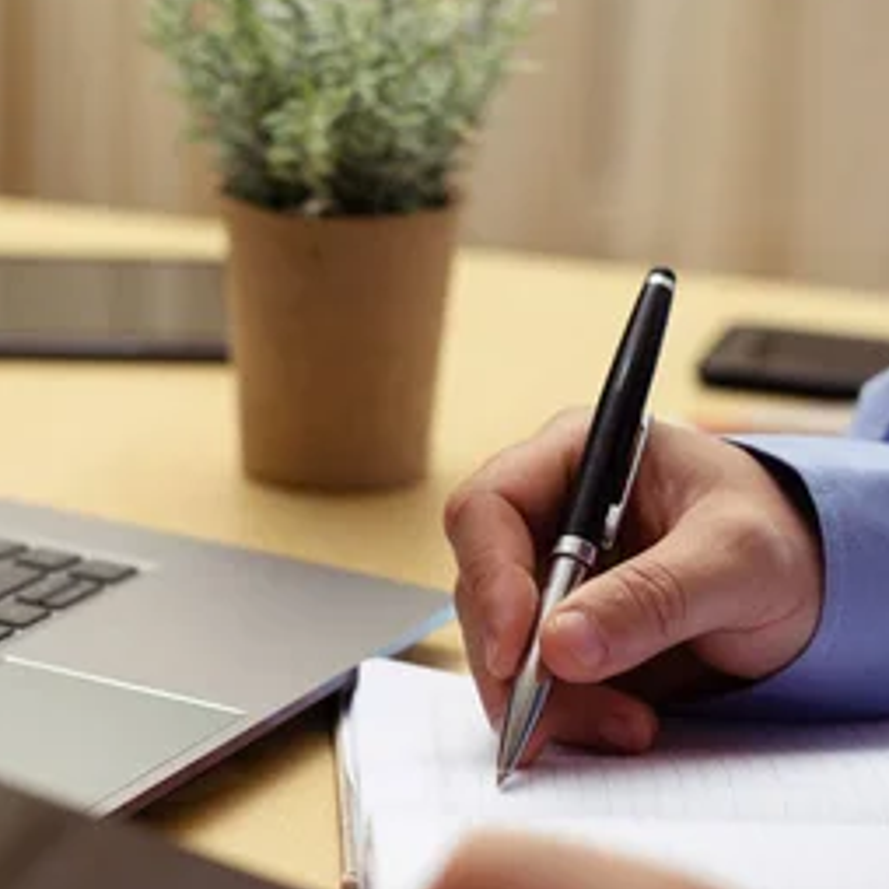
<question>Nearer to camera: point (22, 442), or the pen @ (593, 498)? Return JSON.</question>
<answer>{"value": "pen @ (593, 498)"}</answer>
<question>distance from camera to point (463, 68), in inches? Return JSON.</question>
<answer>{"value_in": 43.1}</answer>
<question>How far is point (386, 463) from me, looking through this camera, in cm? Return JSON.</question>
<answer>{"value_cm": 113.1}</answer>
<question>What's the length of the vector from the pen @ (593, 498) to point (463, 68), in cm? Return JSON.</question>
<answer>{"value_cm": 20.5}</answer>
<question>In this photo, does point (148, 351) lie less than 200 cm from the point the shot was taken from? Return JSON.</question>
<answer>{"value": true}</answer>
